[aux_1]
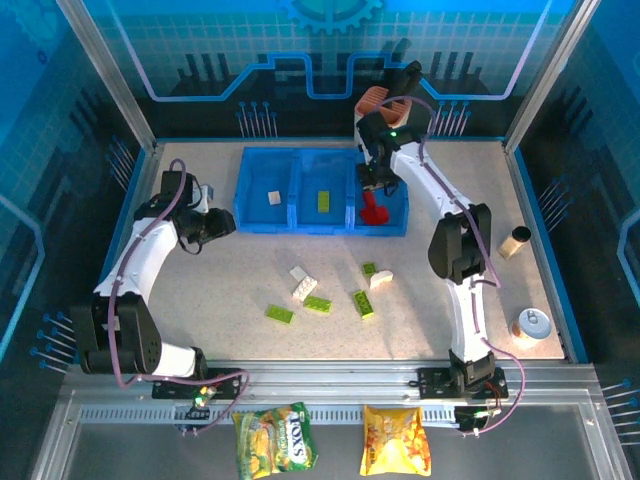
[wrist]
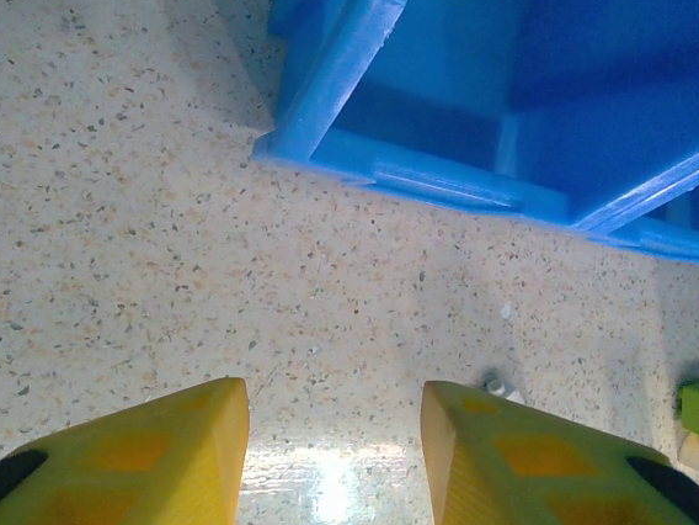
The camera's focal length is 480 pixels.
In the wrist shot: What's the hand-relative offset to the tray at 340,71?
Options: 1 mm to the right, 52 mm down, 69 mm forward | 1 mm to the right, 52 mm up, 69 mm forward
1 mm to the right, 52 mm up, 69 mm forward
